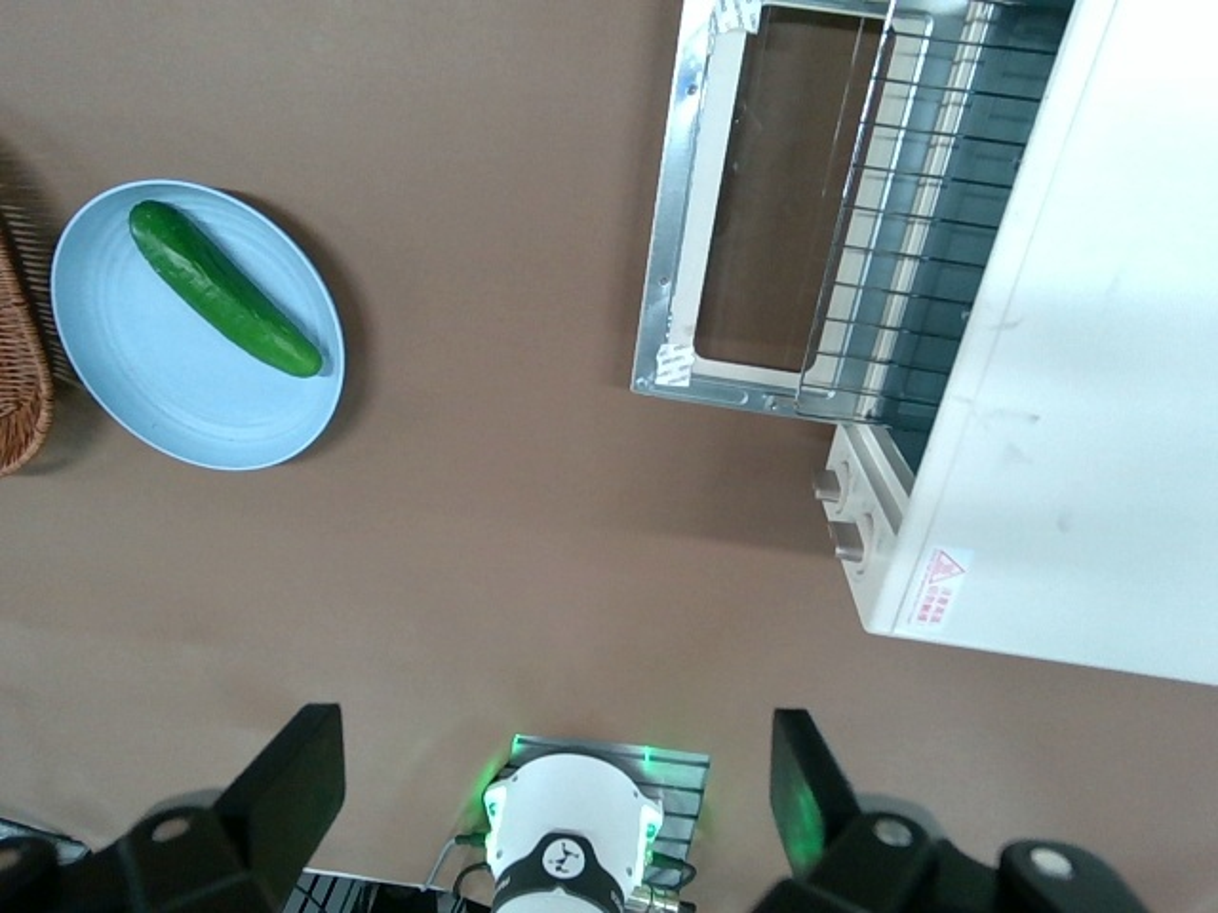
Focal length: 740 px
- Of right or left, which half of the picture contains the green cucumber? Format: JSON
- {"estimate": "left"}
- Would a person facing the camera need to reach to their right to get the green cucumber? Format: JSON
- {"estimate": "yes"}
